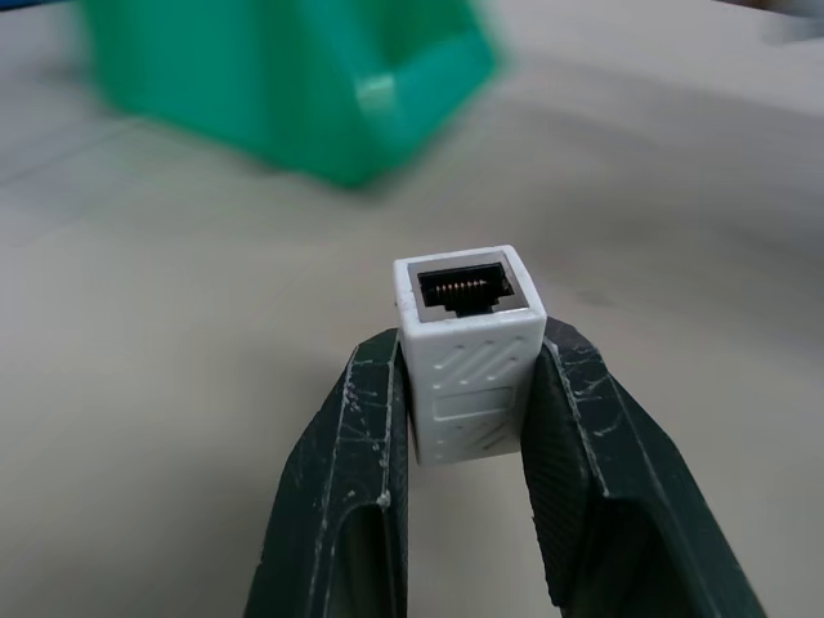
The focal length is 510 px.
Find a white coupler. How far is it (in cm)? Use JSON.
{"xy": [469, 348], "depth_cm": 7.6}
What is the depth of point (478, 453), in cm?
8.9
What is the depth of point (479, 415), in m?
0.08
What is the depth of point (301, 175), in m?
0.20
